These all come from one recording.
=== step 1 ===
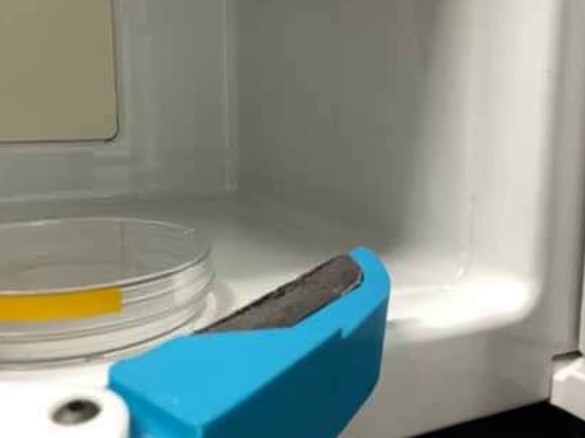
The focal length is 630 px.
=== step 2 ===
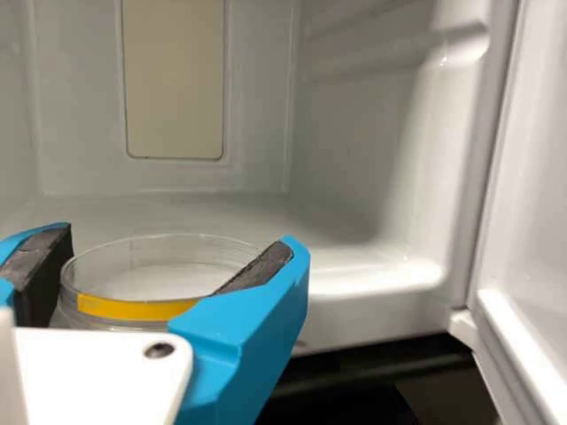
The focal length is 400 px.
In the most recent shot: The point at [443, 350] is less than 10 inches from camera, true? yes
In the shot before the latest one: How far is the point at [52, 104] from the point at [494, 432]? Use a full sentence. A straight line from the point at [52, 104] to the point at [494, 432] would be 12.0 inches long.
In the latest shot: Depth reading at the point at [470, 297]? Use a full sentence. Relative to the camera, the point at [470, 297] sits at a depth of 7.7 inches.
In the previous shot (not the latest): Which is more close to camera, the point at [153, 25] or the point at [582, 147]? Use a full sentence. Comparing how far the point at [153, 25] and the point at [582, 147] are from the camera, the nearer is the point at [582, 147].
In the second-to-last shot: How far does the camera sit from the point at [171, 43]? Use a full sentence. The camera is separated from the point at [171, 43] by 15.3 inches.
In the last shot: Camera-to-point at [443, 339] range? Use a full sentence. From where the picture was taken, the point at [443, 339] is about 7.9 inches away.
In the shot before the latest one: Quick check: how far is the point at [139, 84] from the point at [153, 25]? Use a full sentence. distance from the point at [139, 84] to the point at [153, 25] is roughly 1.5 inches
